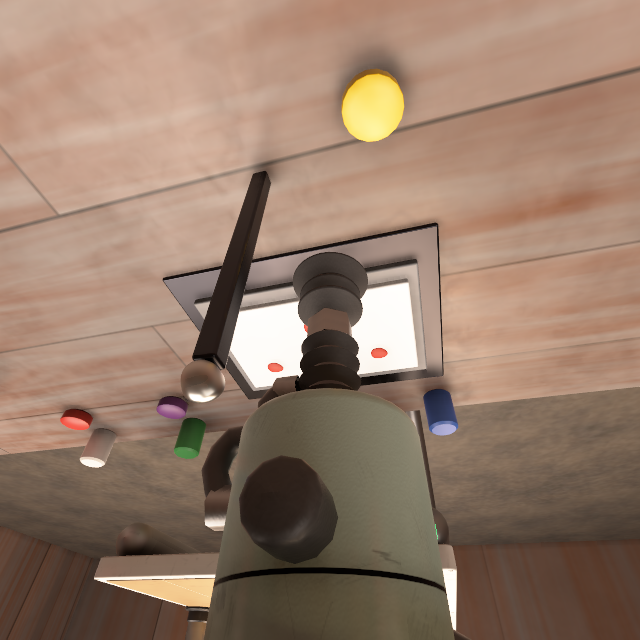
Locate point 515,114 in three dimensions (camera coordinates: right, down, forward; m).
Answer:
(0.132, -0.139, 0.253)

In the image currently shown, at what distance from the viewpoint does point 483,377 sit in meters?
0.470

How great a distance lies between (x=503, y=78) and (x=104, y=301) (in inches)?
15.65

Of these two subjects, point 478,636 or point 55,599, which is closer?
point 478,636

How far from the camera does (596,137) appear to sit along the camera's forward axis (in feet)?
0.860

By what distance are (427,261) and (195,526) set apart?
4.164 metres

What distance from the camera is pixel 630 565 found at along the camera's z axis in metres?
3.505

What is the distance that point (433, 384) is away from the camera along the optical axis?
1.586 ft

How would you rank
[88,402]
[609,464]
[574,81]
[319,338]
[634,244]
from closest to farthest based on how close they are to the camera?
[319,338] < [574,81] < [634,244] < [88,402] < [609,464]

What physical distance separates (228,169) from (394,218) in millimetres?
138

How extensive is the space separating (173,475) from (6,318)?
8.897ft

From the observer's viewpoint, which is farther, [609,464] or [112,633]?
[112,633]

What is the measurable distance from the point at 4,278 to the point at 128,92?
0.812ft

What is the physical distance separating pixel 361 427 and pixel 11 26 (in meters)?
0.318

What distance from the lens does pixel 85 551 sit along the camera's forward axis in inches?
179.85

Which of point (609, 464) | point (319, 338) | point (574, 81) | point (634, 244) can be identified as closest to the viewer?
point (319, 338)

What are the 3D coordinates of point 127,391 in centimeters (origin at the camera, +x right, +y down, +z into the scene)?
(-26.5, 9.8, 51.4)

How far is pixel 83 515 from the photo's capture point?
3.517 m

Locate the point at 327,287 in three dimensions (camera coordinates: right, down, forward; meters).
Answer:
(0.002, -0.009, 0.108)

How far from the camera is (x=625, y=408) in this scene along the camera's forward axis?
1950 mm

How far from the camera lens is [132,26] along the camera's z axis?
0.224m

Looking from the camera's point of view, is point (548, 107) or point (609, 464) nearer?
point (548, 107)

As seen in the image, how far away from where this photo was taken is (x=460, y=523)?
3409mm
